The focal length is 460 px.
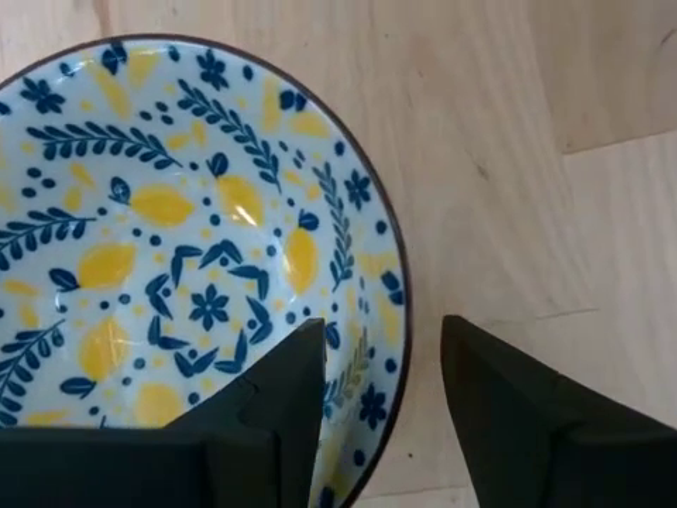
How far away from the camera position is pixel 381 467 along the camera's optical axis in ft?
0.45

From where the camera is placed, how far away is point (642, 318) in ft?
0.43

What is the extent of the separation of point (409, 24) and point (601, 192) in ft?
0.27

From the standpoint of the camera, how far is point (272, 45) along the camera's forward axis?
15.9 centimetres

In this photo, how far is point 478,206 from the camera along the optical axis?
14.1 centimetres

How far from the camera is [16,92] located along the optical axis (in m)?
0.11

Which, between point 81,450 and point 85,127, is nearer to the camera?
point 81,450

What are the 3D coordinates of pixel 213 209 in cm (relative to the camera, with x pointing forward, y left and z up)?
(13.2, 3.6, 1.3)

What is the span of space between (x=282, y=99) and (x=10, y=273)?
0.295ft

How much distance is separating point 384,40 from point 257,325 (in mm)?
102

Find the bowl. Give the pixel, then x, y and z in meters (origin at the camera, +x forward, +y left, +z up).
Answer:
(136, 268), at (0.135, 0.060, -0.004)

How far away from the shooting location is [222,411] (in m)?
0.06

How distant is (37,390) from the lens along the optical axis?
0.404ft

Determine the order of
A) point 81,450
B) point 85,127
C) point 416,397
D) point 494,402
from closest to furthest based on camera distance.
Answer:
point 81,450, point 494,402, point 85,127, point 416,397

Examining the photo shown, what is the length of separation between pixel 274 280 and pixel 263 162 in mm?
33

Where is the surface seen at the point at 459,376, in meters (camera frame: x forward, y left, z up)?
(0.091, -0.024, -0.024)

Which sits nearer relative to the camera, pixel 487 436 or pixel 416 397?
pixel 487 436

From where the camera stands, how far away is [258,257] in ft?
0.43
